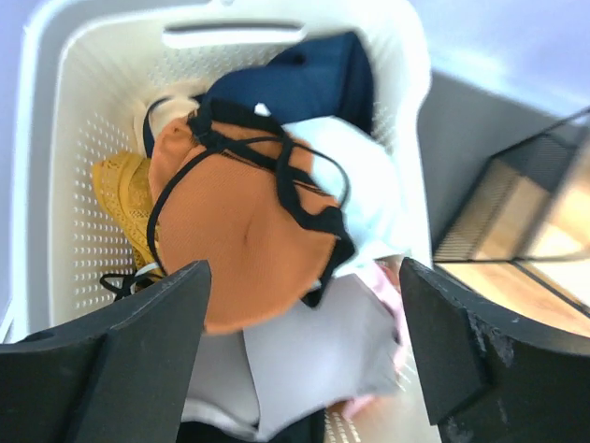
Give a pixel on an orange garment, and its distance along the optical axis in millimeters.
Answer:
[241,232], 249 millimeters

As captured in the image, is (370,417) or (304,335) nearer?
(304,335)

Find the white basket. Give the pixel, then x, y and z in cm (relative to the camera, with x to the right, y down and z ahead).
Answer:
(53, 184), at (-16.4, -2.5, 24.9)

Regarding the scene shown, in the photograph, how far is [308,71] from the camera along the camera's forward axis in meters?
0.28

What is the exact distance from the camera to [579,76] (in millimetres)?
435

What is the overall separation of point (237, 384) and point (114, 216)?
157 millimetres

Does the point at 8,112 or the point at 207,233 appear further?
the point at 8,112

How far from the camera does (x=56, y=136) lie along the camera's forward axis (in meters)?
0.25

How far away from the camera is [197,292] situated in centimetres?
13.5

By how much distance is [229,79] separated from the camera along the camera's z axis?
29.3cm

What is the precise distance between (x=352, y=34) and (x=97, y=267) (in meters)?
0.28

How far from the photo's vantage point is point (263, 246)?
0.24m

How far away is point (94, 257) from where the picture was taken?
30.2 centimetres

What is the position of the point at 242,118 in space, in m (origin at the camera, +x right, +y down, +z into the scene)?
(-0.040, -0.079, 0.281)

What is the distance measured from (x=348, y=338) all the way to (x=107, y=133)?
0.894 feet

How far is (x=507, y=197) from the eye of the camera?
0.35 m

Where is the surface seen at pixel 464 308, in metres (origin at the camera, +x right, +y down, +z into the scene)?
(0.043, 0.022, 0.092)

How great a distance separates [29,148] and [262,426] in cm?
25.0

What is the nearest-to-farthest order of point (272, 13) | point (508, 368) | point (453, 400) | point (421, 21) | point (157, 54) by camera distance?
point (508, 368)
point (453, 400)
point (272, 13)
point (157, 54)
point (421, 21)
